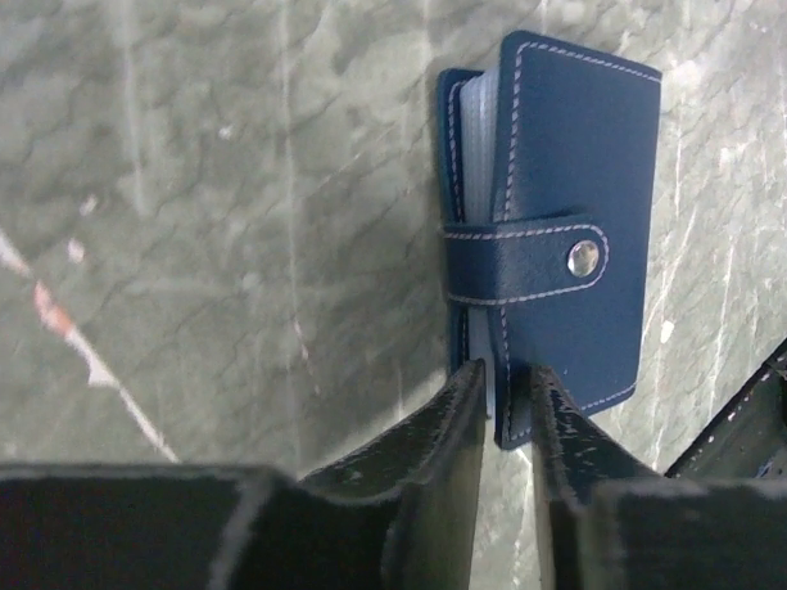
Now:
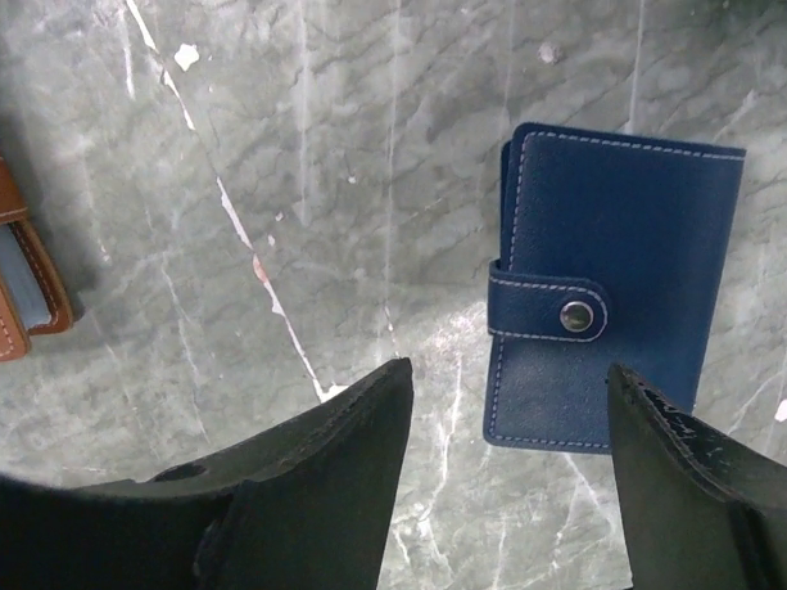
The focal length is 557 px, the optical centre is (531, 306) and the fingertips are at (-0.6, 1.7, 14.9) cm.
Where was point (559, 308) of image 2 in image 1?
[566, 252]
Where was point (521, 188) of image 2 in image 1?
[518, 113]
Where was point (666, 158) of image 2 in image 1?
[621, 77]
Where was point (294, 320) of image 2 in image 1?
[138, 387]
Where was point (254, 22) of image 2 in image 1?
out of view
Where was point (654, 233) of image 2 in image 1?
[620, 158]
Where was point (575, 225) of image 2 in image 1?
[566, 155]
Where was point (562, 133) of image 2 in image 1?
[549, 46]
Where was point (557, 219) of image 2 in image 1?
[551, 148]
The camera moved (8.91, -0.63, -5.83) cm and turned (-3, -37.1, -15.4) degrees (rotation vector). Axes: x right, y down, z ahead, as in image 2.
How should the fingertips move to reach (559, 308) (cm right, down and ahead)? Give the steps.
In image 1: (566, 252)
Lens distortion: small
Corrected for the turn = (566, 252) rotated by (3, 37.1, 15.4) degrees = (1032, 275)
Parallax in x = 1032 - 559 = 473 px
Pixels from centre = 1032 - 531 = 501 px
Depth = (focal length * move right - pixels from centre * move ahead) / parallax = (557 * 8.91 - 501 * (-5.83)) / 473 = (4962.87 - (-2920.83)) / 473 = 7883.7 / 473 = 16.7 cm
Right of the camera = (x - centre x) * depth / focal length = (559 - 531) * 16.7 / 557 = 0.8 cm
Down from the camera = (y - centre y) * depth / focal length = (308 - 306) * 16.7 / 557 = 0.1 cm
Offset = (right, down, depth) - fingertips = (0.8, 0.1, 16.7) - (-0.6, 1.7, 14.9) = (1.4, -1.6, 1.8) cm
Between the fingers? no
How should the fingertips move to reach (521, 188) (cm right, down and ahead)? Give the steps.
In image 1: (518, 113)
Lens distortion: small
Corrected for the turn = (518, 113) rotated by (3, 37.1, 15.4) degrees = (1014, 84)
Parallax in x = 1014 - 521 = 493 px
Pixels from centre = 1014 - 531 = 483 px
Depth = (focal length * move right - pixels from centre * move ahead) / parallax = (557 * 8.91 - 483 * (-5.83)) / 493 = (4962.87 - (-2815.89)) / 493 = 7778.76 / 493 = 15.8 cm
Right of the camera = (x - centre x) * depth / focal length = (521 - 531) * 15.8 / 557 = -0.3 cm
Down from the camera = (y - centre y) * depth / focal length = (188 - 306) * 15.8 / 557 = -3.3 cm
Offset = (right, down, depth) - fingertips = (-0.3, -3.3, 15.8) - (-0.6, 1.7, 14.9) = (0.3, -5.0, 0.9) cm
Between the fingers? no
